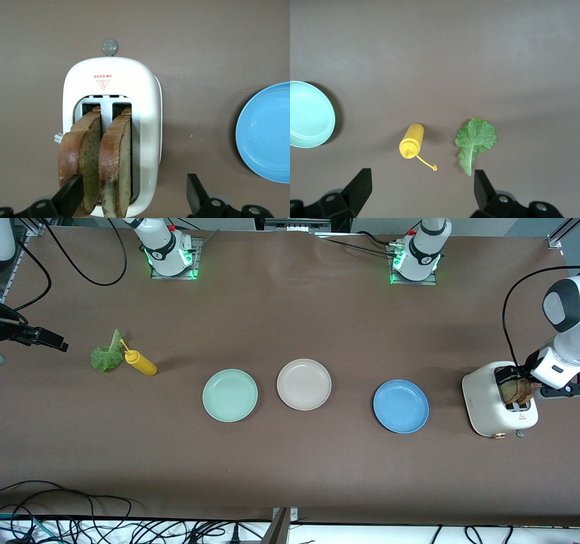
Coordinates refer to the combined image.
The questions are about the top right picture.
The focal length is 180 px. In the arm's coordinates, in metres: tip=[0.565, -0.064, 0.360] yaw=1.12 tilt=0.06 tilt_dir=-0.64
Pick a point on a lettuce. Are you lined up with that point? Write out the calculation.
Lettuce: at (475, 143)
Spot straight below the gripper: (432, 108)
Gap right in the image ≈ 0.123 m
Gap up in the image ≈ -0.104 m
Image right, in the arm's axes = (cos(yaw), sin(yaw)) = (cos(1.12), sin(1.12)) = (0.436, 0.900)
Image up, in the arm's axes = (-sin(yaw), cos(yaw)) = (-0.900, 0.436)
Move = gap right * image right + gap up * image up = 0.123 * (0.436, 0.900) + (-0.104) * (-0.900, 0.436) = (0.147, 0.065) m
New position = tip + move = (0.565, -0.064) + (0.147, 0.065) = (0.712, 0.001) m
Length of the move = sqrt(0.147^2 + 0.065^2) = 0.161 m
Lined up (within 0.02 m)? 0.161 >= 0.02, so no
